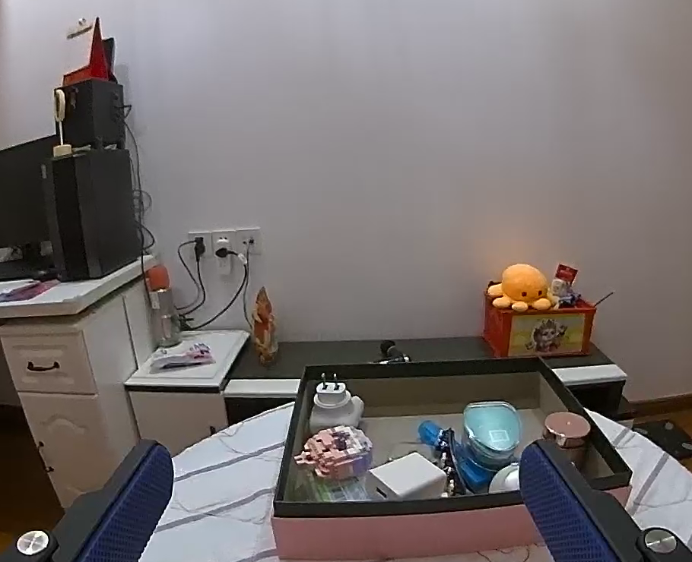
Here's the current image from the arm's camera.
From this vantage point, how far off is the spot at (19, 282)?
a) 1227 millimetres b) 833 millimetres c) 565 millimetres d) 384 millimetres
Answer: a
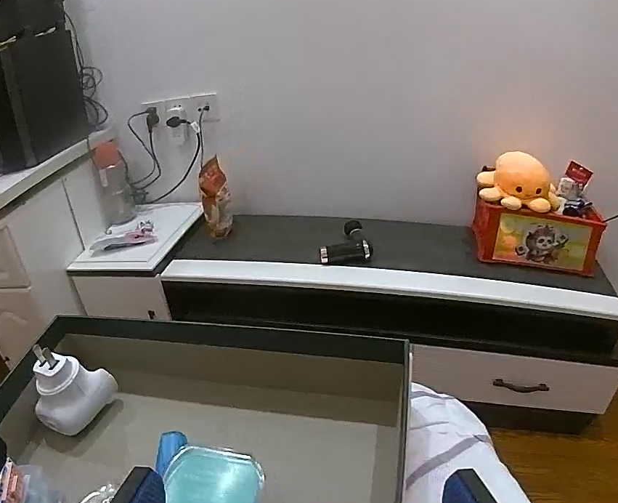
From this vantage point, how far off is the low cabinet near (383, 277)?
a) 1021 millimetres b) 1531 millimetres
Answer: a
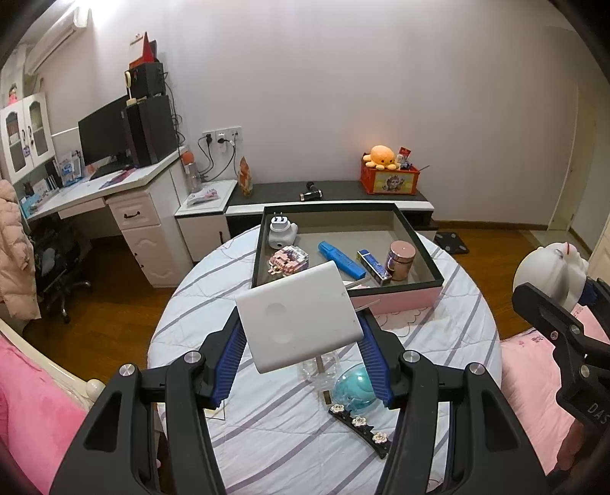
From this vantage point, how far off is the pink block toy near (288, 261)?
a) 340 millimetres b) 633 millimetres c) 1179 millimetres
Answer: a
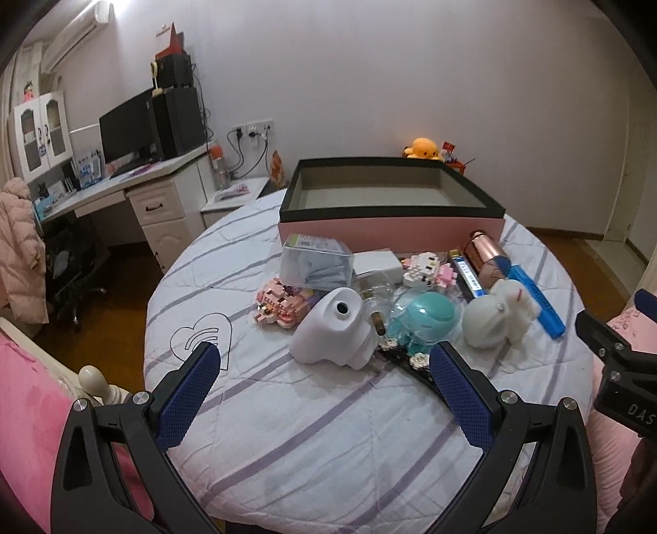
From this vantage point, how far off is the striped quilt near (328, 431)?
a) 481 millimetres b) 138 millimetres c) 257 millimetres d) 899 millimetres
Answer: b
